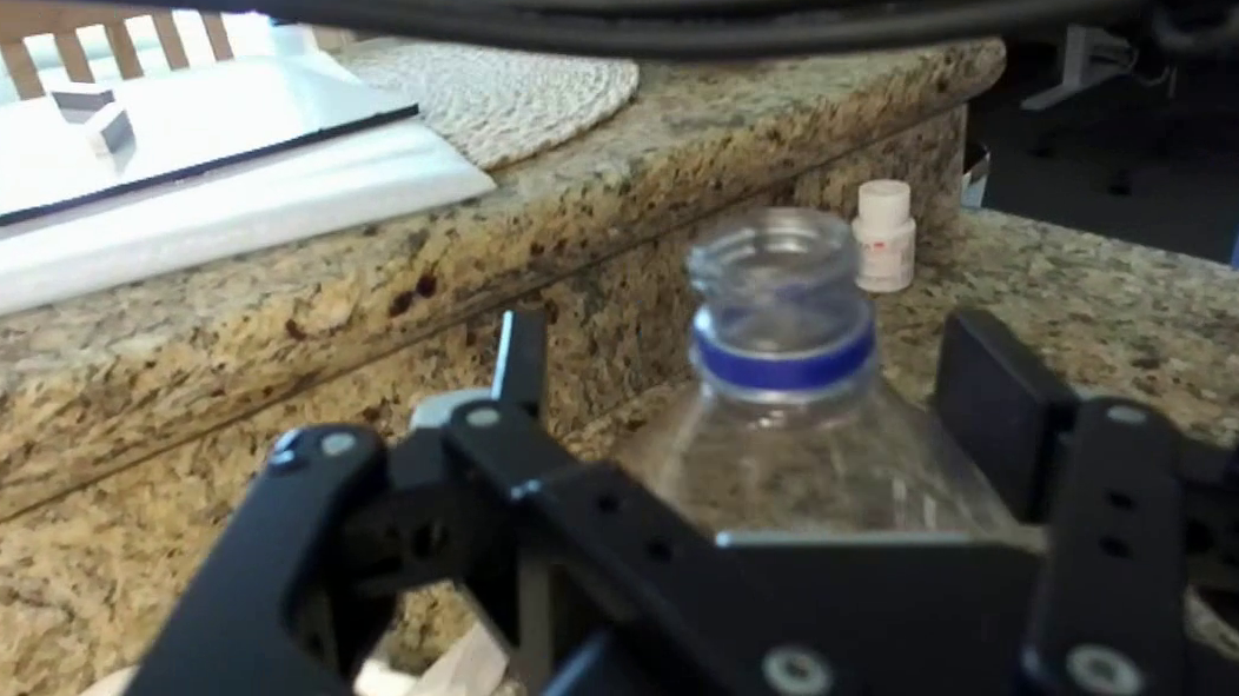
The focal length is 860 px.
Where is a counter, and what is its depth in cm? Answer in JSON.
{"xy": [1117, 320], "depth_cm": 43.6}
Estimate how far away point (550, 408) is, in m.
0.384
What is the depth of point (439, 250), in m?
0.322
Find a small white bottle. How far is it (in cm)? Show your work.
Pixel: (885, 254)
Edge pixels: (884, 179), (884, 293)
Span in the image = 293 - 179 = 114 px
Actual span ≈ 6.4 cm
Depth = focal length · actual span / span in the image = 860 · 6.4 / 114 = 48.3 cm
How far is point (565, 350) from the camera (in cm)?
37.9
